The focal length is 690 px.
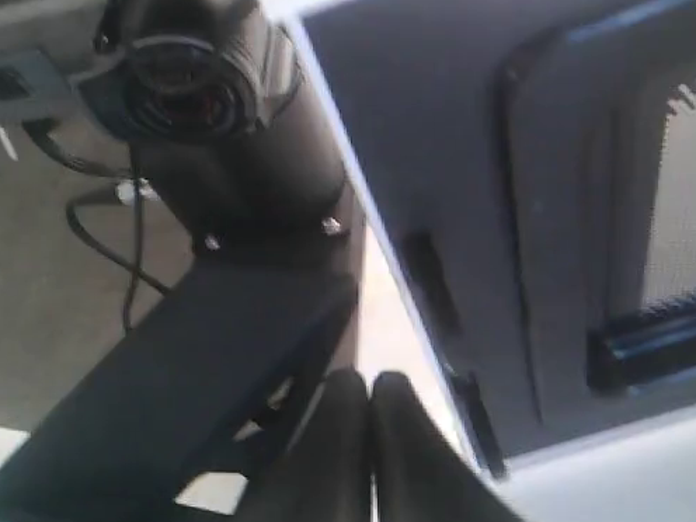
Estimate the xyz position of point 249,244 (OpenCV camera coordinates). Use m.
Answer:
(-0.057, -0.009, 0.399)

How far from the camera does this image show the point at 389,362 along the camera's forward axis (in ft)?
1.164

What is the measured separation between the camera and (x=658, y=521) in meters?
0.276

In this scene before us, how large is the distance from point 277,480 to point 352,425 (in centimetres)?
1.8

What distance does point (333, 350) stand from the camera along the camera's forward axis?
0.369 metres

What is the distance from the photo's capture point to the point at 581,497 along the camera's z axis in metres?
0.287

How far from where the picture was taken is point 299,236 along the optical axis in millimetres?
394

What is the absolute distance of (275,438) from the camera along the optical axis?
1.176 feet

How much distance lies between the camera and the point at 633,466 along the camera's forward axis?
0.289m

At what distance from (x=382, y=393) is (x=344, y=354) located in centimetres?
25.8

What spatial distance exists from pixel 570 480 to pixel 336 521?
0.245 meters

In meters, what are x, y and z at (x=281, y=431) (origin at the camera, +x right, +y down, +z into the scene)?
(-0.034, 0.088, 0.360)

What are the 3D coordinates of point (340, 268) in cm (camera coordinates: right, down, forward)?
(-0.4, 0.4, 37.9)

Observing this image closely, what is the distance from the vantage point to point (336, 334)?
0.369 meters

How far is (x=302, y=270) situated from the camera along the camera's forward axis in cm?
38.2
